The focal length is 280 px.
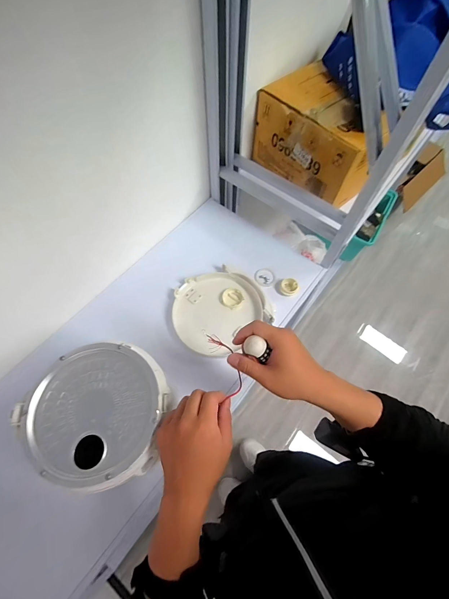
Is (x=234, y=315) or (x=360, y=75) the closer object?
(x=360, y=75)

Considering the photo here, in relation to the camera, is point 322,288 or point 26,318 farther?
point 322,288

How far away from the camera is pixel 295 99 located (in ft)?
2.49

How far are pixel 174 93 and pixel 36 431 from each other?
673 mm

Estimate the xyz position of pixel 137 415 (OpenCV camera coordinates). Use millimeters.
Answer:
(-122, 165, 392)

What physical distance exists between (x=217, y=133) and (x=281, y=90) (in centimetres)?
26.2

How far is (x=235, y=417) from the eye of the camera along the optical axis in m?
1.38

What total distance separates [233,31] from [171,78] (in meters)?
0.14

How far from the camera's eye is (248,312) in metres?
0.66

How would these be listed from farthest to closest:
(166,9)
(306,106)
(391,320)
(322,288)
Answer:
(391,320)
(322,288)
(306,106)
(166,9)

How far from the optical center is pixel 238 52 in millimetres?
562

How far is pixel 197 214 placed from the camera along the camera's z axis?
0.83 metres

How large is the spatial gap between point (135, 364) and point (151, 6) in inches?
23.65

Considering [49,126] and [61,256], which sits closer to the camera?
[49,126]

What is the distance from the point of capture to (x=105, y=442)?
0.38 meters

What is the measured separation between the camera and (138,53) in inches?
21.09

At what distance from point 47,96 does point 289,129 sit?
0.55 meters

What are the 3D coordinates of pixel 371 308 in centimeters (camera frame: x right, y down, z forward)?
(107.4, 7.1, 200.4)

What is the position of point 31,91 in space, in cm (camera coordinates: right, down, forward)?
(-34.2, -36.8, 50.4)

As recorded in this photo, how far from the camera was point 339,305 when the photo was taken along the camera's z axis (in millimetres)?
1705

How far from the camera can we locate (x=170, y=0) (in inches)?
18.79

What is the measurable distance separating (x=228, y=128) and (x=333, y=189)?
1.021 feet

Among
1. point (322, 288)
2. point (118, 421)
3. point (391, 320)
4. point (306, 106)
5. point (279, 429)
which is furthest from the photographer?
point (391, 320)
